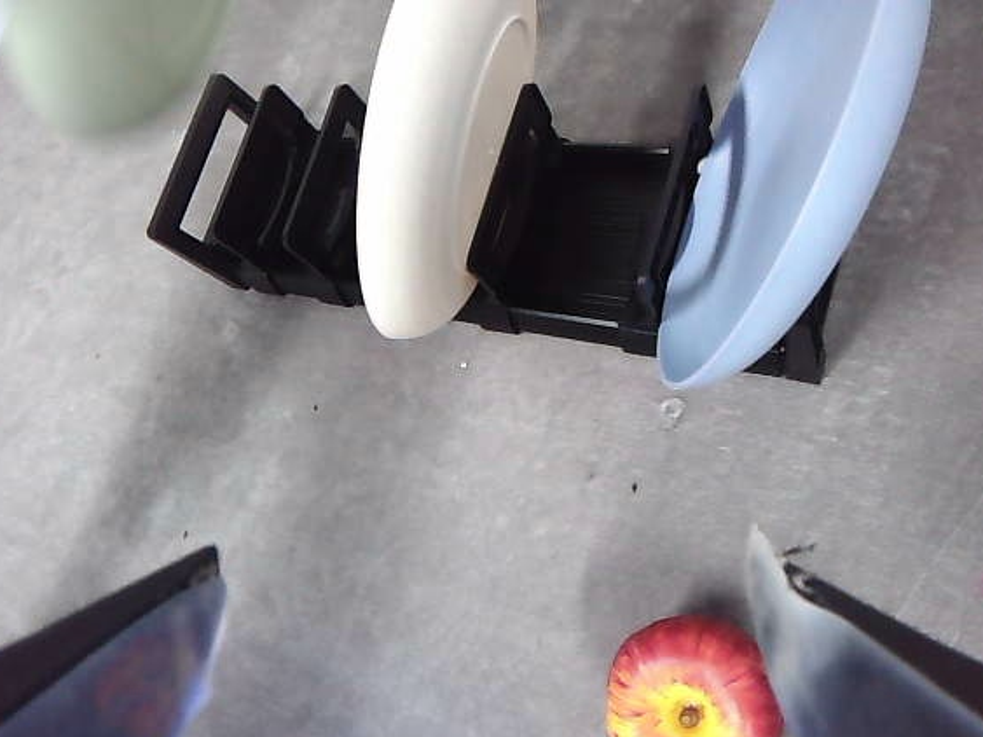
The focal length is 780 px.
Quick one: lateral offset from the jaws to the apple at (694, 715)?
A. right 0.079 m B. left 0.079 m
A. right 0.079 m
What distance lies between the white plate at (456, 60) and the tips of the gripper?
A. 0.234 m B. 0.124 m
A. 0.234 m
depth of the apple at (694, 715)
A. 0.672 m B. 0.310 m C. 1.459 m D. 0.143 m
B. 0.310 m
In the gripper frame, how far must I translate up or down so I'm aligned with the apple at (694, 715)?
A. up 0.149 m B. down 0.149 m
B. down 0.149 m
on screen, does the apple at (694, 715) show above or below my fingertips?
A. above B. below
B. below
